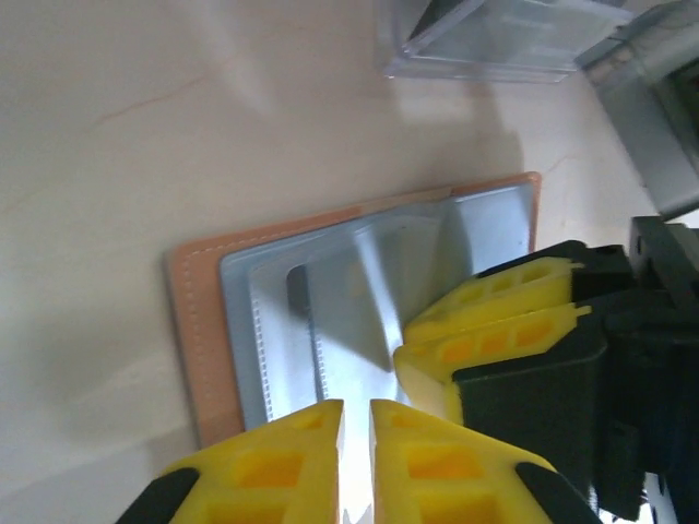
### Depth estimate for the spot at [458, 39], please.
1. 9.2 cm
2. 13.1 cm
2

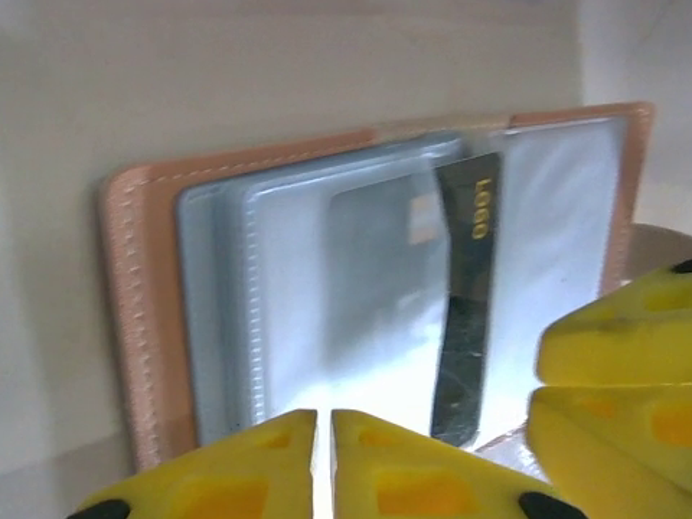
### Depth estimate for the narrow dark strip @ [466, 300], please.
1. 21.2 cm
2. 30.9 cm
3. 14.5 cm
3

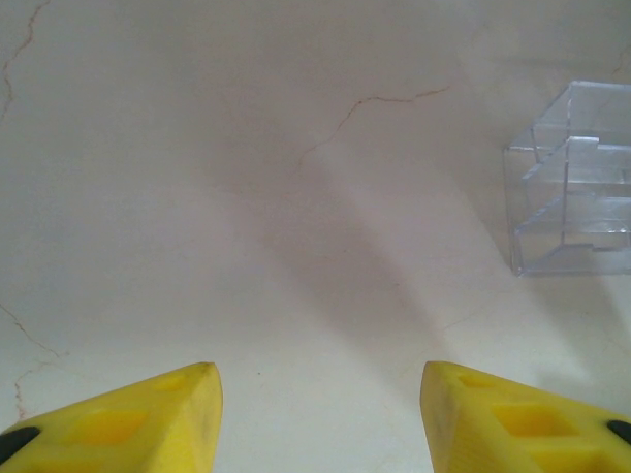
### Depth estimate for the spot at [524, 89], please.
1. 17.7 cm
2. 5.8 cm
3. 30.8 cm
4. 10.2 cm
3

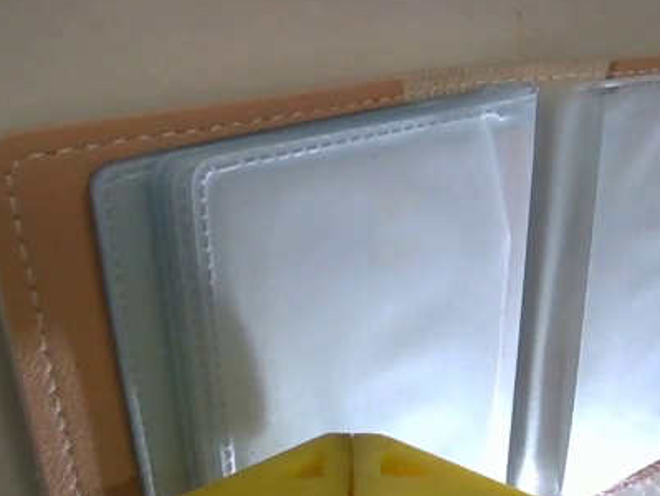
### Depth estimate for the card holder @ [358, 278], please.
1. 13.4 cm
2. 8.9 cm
2

